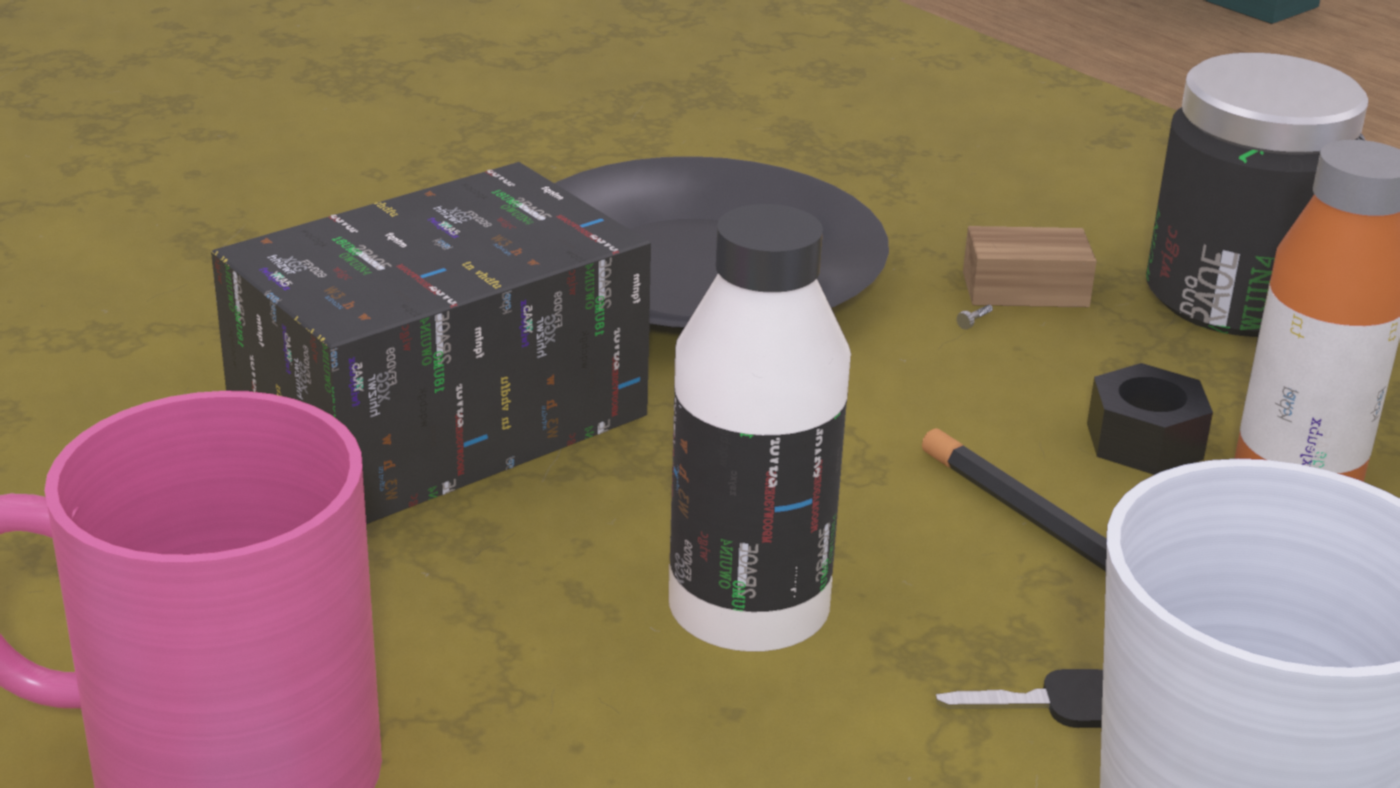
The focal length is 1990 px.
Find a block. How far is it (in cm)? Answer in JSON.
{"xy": [1029, 266], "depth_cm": 79.6}
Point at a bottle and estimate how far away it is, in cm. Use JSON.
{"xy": [758, 439], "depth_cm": 57.0}
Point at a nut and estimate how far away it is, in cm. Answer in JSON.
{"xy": [1149, 418], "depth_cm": 69.5}
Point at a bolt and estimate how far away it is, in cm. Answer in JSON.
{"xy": [969, 317], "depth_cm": 78.3}
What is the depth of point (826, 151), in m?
0.930
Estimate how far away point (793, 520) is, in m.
0.588
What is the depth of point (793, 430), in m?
0.570
